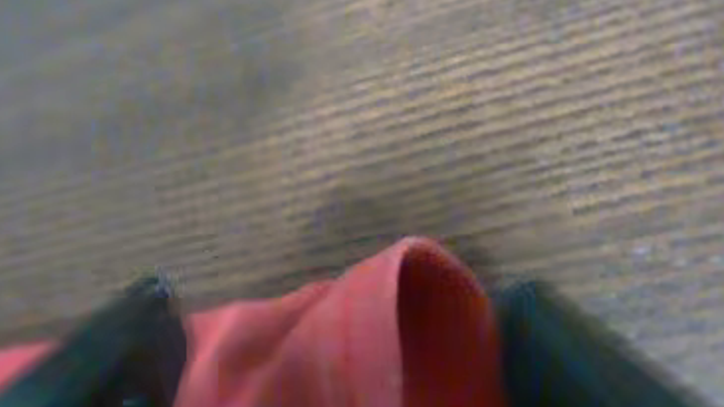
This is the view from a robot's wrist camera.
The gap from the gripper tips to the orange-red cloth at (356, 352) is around 5 mm.
